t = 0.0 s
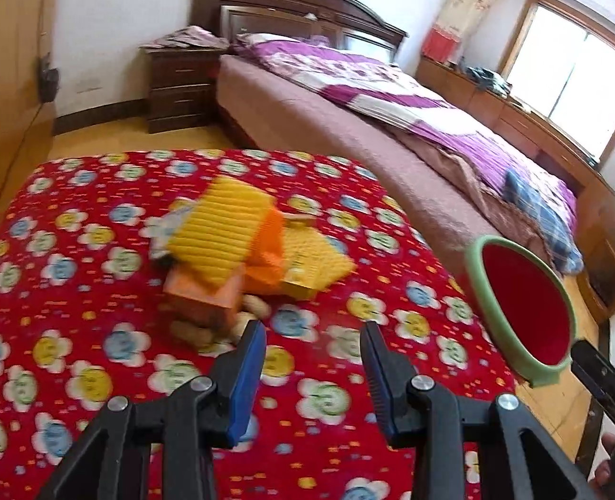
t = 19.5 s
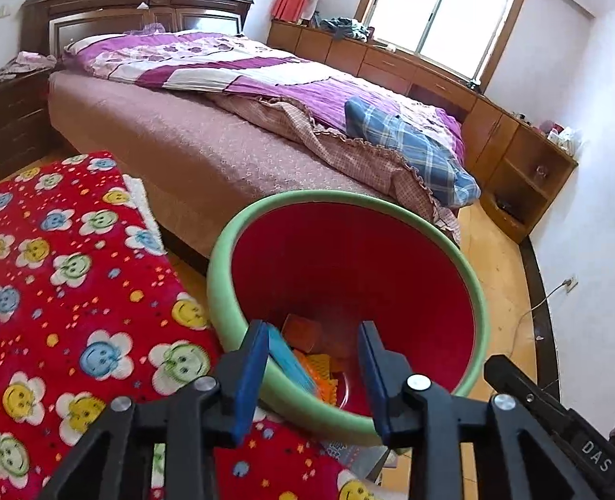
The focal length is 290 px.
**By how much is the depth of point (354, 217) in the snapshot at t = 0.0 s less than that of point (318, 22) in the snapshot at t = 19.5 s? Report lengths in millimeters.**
2104 millimetres

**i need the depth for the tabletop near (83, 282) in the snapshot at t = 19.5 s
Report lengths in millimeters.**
171 millimetres

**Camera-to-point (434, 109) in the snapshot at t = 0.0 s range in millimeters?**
1468 millimetres

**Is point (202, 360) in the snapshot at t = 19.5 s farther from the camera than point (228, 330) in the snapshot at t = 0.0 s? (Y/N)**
N

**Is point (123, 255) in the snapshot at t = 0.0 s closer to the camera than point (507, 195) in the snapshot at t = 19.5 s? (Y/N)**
Y

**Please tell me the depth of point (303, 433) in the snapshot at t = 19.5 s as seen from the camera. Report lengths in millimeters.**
147 millimetres

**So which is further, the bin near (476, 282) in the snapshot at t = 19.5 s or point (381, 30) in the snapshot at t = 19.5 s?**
point (381, 30) in the snapshot at t = 19.5 s

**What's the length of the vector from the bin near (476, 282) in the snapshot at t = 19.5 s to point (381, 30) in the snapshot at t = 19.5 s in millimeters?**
3423 millimetres

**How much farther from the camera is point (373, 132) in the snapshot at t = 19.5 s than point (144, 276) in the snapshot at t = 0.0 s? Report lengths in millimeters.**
333 millimetres

